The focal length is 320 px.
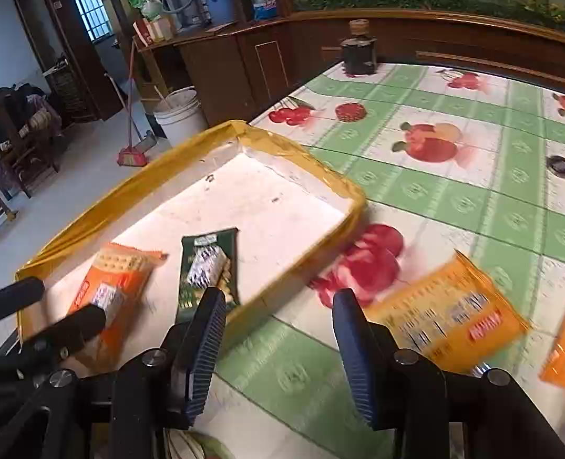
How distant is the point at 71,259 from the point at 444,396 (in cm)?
33.6

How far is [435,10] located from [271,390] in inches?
48.30

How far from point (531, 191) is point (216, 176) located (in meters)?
0.327

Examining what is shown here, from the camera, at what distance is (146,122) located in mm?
2352

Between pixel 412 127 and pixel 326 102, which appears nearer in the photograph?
pixel 412 127

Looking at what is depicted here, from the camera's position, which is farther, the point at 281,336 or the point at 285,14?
the point at 285,14

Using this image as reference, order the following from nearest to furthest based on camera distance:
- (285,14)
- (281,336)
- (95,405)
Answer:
(95,405) → (281,336) → (285,14)

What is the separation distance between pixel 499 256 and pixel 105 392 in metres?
0.256

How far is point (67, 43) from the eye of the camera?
7.991 feet

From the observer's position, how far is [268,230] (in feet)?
0.917

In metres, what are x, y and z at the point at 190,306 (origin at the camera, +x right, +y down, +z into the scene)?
(-0.069, 0.058, 0.233)

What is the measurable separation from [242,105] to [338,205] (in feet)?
4.539

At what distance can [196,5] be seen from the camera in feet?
4.228

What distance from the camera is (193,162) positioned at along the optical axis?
328 millimetres

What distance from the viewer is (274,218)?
0.944 ft

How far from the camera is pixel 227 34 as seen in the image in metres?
1.220

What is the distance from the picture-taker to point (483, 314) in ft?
0.537

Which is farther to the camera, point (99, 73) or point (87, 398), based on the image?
point (99, 73)

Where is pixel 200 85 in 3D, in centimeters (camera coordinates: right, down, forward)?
(-43.3, -75.7, 155.5)

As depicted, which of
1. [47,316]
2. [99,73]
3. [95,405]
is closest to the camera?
[95,405]

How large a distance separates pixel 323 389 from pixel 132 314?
0.538 ft

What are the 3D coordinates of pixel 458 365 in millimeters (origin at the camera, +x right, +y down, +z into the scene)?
(99, 78, 152)

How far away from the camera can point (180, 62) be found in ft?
5.834
